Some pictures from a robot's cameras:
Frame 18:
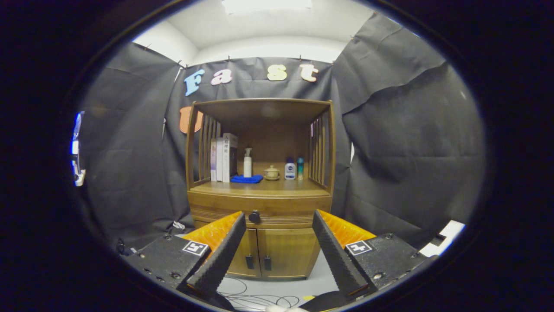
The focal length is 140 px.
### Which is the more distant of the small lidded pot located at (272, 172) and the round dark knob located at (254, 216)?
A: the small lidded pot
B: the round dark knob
A: the small lidded pot

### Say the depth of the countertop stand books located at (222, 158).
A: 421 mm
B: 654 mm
B: 654 mm

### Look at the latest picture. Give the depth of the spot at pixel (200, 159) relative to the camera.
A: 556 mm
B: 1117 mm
A: 556 mm

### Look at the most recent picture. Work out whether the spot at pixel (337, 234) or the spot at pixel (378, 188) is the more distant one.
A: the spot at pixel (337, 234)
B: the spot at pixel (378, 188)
B: the spot at pixel (378, 188)

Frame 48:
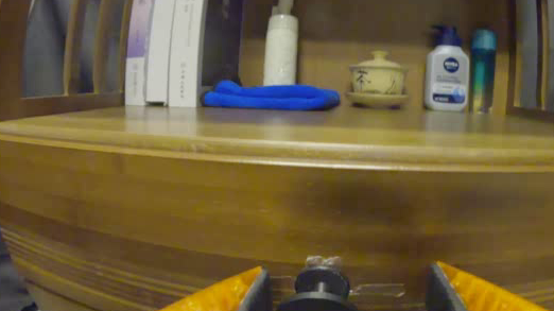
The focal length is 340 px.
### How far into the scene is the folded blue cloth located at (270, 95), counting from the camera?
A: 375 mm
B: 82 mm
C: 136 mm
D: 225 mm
A: 375 mm

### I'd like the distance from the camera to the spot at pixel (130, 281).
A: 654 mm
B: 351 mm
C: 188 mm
C: 188 mm

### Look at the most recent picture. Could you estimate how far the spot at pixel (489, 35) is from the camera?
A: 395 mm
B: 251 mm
A: 395 mm

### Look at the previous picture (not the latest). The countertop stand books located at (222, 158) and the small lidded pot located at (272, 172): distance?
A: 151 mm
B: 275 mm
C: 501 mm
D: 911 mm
B: 275 mm

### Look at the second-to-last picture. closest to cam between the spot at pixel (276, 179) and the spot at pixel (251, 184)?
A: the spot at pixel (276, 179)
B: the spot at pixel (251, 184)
B: the spot at pixel (251, 184)

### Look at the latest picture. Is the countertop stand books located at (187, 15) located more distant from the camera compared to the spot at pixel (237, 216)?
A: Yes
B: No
A: Yes

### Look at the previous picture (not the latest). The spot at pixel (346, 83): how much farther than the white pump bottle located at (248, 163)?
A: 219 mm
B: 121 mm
A: 219 mm

